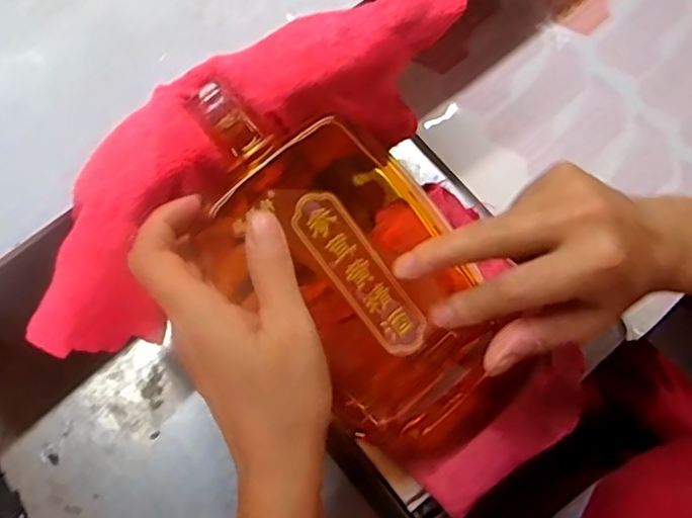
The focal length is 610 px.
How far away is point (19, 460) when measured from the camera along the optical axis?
38.8cm

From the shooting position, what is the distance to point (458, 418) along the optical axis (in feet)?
1.110

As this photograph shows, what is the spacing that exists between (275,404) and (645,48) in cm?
40.5

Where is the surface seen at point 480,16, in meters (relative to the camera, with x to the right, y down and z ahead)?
(0.103, -0.187, 0.470)

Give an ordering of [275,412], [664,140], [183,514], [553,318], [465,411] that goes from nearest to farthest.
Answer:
1. [275,412]
2. [553,318]
3. [465,411]
4. [183,514]
5. [664,140]

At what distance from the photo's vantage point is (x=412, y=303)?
0.991ft

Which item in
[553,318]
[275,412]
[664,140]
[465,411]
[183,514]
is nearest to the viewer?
[275,412]

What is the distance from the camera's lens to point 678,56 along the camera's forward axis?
1.539ft

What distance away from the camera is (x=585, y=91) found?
1.505 feet

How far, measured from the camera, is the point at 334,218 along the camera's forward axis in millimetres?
292

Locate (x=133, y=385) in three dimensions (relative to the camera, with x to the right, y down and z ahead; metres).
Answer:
(-0.139, 0.083, 0.397)

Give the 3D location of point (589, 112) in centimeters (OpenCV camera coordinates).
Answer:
(18.2, -10.9, 45.5)

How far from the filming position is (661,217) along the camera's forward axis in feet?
1.002

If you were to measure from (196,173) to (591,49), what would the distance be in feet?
1.113

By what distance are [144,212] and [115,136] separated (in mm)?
37

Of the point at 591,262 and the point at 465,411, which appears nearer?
the point at 591,262

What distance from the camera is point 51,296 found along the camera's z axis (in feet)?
0.946

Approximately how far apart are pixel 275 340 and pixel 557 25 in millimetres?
366

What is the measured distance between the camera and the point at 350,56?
0.300m

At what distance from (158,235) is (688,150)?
1.268 feet

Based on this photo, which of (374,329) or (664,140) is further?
(664,140)

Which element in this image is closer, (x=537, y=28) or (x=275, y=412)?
(x=275, y=412)

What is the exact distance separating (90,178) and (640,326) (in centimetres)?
33.8
